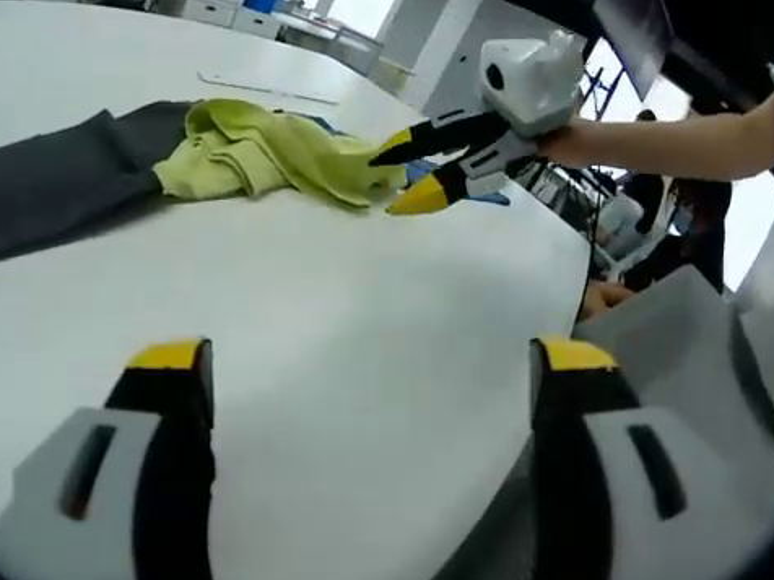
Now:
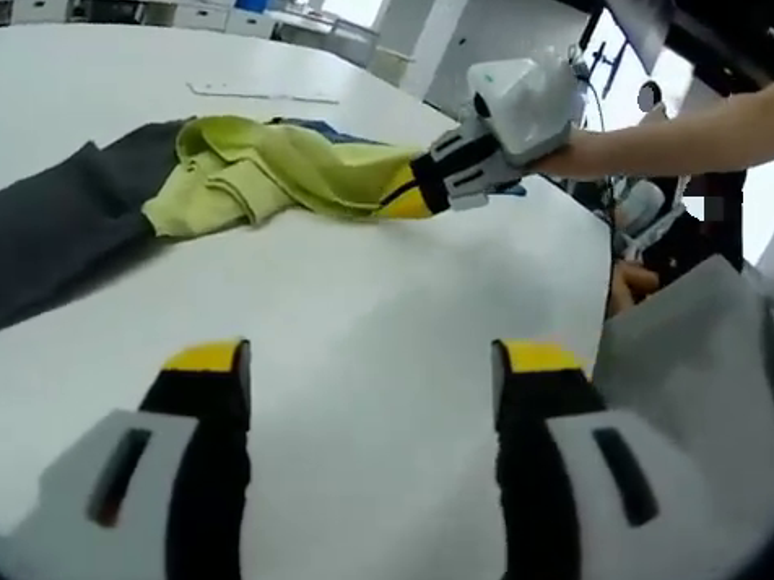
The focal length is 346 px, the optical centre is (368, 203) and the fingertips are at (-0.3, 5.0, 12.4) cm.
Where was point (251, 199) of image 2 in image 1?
[251, 173]
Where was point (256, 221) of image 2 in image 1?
[254, 194]
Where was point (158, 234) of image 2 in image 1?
[165, 193]
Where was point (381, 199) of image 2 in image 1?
[368, 190]
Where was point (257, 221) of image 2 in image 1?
[255, 194]
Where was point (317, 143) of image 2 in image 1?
[316, 133]
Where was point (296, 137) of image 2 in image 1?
[297, 125]
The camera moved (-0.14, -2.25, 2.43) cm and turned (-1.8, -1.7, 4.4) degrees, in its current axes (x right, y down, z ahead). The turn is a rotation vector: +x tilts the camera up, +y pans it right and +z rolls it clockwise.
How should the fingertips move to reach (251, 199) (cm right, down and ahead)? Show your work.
Same point in image 1: (251, 173)
Lens distortion: small
With the camera's turn undone = (251, 173) rotated by (1.8, 1.7, -4.4) degrees = (260, 171)
Shift in y = 171 - 199 = -28 px
Pixels from centre = 171 - 203 = -32 px
Depth = (focal length * move down - pixels from centre * move ahead) / shift = (346 * (-2.25) - (-32) * 2.43) / (-28) = (-778.5 - (-77.76)) / (-28) = -700.74 / (-28) = 25.0 cm
Right of the camera ≈ -8.8 cm
Down from the camera ≈ -0.3 cm
From the fingertips = (right, down, depth) - fingertips = (-8.8, -0.3, 25.0) - (-0.3, 5.0, 12.4) = (-8.5, -5.3, 12.6) cm
Between the fingers? no
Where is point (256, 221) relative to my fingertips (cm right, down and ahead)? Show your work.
Same point in image 1: (254, 194)
Lens distortion: small
With the camera's turn undone = (254, 194) rotated by (1.8, 1.7, -4.4) degrees = (264, 192)
Shift in y = 192 - 221 = -29 px
Pixels from centre = 192 - 203 = -11 px
Depth = (focal length * move down - pixels from centre * move ahead) / shift = (346 * (-2.25) - (-11) * 2.43) / (-29) = (-778.5 - (-26.73)) / (-29) = -751.77 / (-29) = 25.9 cm
Right of the camera ≈ -8.7 cm
Down from the camera ≈ 1.4 cm
From the fingertips = (right, down, depth) - fingertips = (-8.7, 1.4, 25.9) - (-0.3, 5.0, 12.4) = (-8.4, -3.6, 13.5) cm
Between the fingers? no
